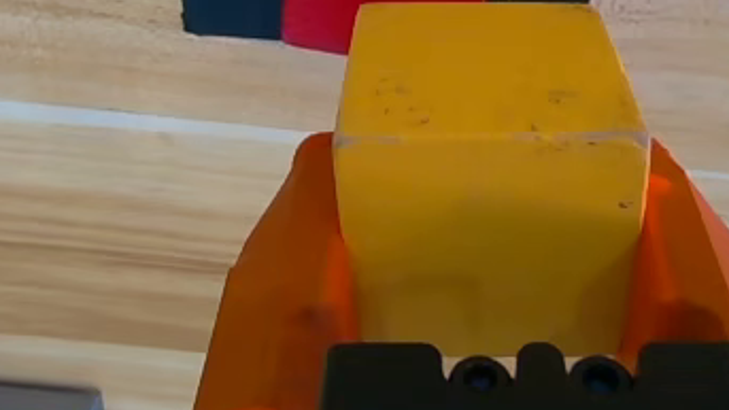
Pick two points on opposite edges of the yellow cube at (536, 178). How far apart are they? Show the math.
Real size ~ 4.1 cm
Edges: (336, 178), (645, 178)
Size in the image = 645 - 336 = 309 px
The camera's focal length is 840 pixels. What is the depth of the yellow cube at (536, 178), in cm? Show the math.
Distance = focal length * real size / size in the image = 840 * 4.1 / 309 = 11.1 cm
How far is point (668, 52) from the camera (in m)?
0.217
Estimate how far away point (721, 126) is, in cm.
22.8
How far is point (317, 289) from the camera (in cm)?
10.6
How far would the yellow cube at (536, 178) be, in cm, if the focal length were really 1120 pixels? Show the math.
Distance = focal length * real size / size in the image = 1120 * 4.1 / 309 = 14.9 cm
